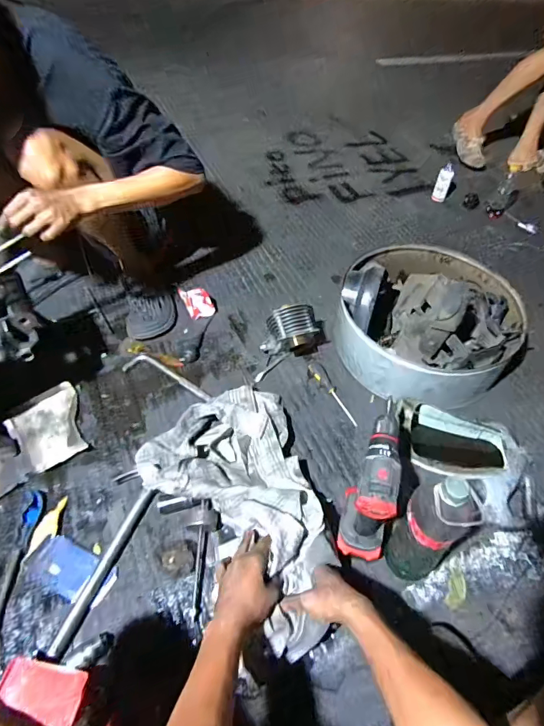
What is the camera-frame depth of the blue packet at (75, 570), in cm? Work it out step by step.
Opposite edges: (32, 553), (110, 589)
Real size across the line of sight ≈ 14.6 cm
Apparent size = sqrt((110 - 32)^2 + (589 - 553)^2) = 86 px
Focal length ≈ 410 px
Distance from the camera = focal length * real size / apparent size = 410 * 14.6 / 86 = 69.6 cm
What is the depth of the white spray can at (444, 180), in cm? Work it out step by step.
Opposite edges: (450, 162), (437, 203)
Real size across the line of sight ≈ 16.1 cm
Apparent size = sqrt((450 - 437)^2 + (203 - 162)^2) = 43 px
Distance from the camera = focal length * real size / apparent size = 410 * 16.1 / 43 = 153.5 cm
